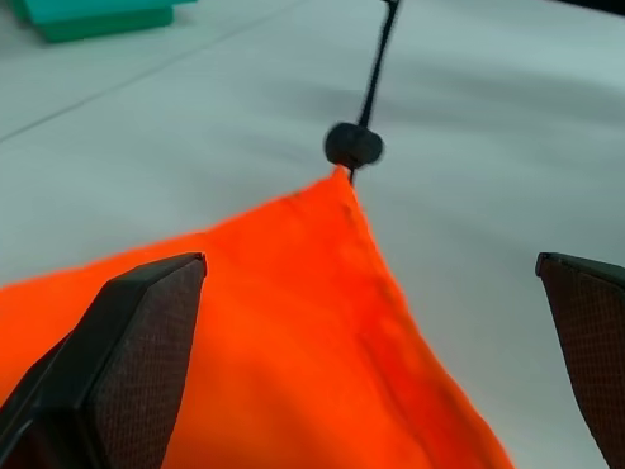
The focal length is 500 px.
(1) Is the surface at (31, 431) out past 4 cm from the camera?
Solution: yes
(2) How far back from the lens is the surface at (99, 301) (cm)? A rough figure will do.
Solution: 7 cm
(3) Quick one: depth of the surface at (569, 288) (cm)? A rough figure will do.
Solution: 9 cm
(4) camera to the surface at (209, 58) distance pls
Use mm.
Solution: 361 mm
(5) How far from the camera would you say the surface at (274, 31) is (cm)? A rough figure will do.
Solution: 41 cm
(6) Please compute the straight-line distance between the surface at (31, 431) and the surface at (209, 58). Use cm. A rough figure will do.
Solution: 34 cm
